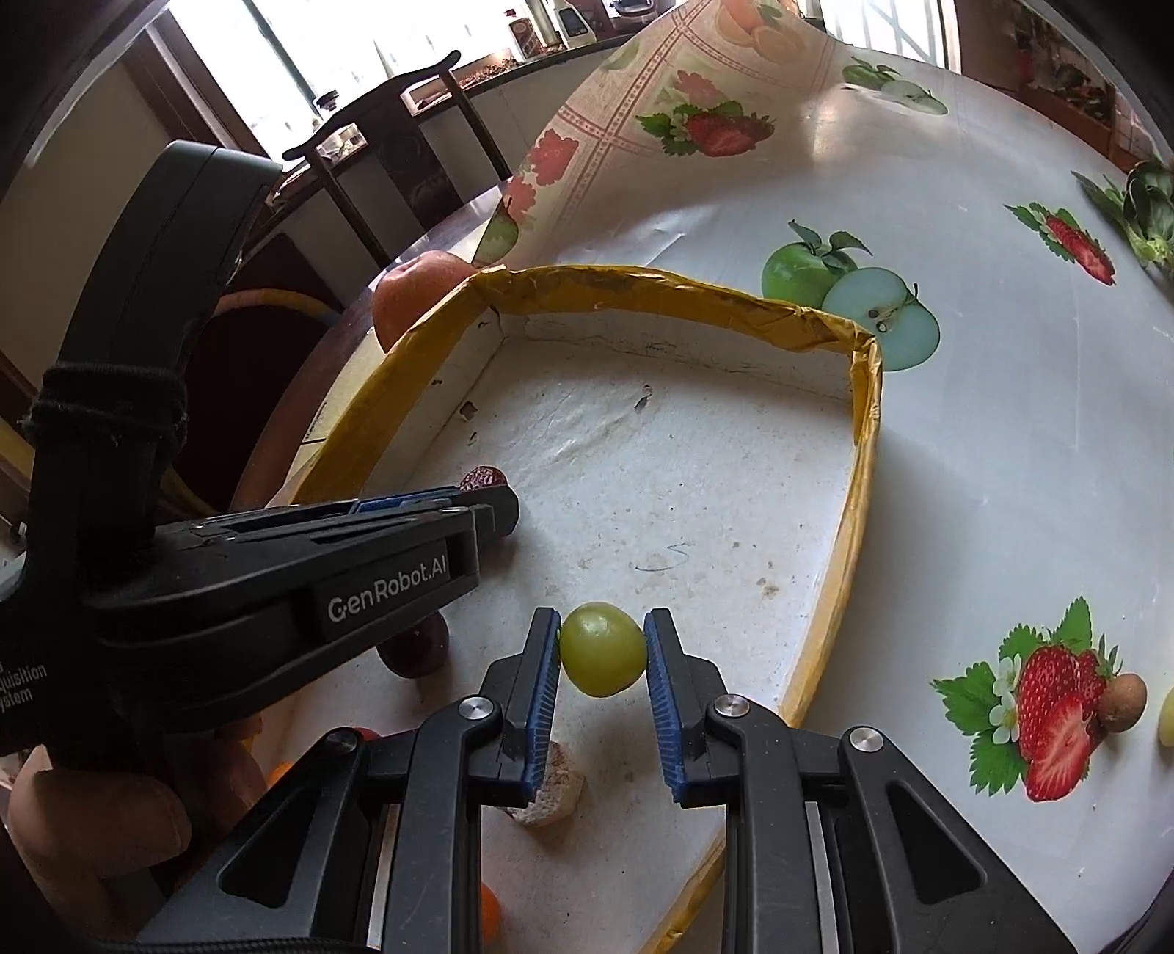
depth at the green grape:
11.2 cm.
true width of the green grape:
2.5 cm.
